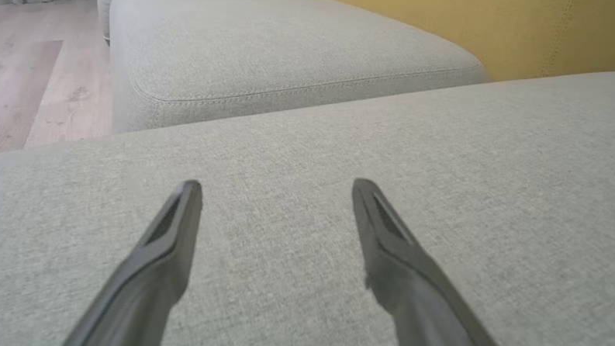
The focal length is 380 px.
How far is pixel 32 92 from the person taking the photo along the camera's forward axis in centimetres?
122.1

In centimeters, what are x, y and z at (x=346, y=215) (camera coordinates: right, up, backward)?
(1.7, -1.9, -17.7)

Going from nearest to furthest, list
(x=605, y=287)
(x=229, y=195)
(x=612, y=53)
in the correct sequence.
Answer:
(x=605, y=287)
(x=229, y=195)
(x=612, y=53)

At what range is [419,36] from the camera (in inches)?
25.33

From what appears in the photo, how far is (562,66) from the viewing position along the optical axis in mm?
598

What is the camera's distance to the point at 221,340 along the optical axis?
12.0 centimetres

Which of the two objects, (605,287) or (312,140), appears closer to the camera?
(605,287)

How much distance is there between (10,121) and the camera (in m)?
1.031

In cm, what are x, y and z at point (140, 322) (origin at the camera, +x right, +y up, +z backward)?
(-3.0, -2.7, -6.7)

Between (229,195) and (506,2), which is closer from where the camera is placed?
(229,195)

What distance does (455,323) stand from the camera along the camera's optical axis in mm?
64

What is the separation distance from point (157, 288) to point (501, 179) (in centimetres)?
19.0

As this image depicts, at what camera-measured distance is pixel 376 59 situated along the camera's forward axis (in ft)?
1.739

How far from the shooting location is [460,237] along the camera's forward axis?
0.168m

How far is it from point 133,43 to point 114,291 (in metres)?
0.619

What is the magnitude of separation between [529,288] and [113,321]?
0.143 meters

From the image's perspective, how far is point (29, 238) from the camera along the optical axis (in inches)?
6.06

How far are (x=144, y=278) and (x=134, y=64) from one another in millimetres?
514

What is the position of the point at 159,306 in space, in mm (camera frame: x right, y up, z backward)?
(-30, -27, -74)

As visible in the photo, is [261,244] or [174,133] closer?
[261,244]

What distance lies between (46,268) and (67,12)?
9.820 ft

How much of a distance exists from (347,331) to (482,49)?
2.194ft

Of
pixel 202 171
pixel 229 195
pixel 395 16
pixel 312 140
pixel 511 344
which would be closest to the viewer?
pixel 511 344
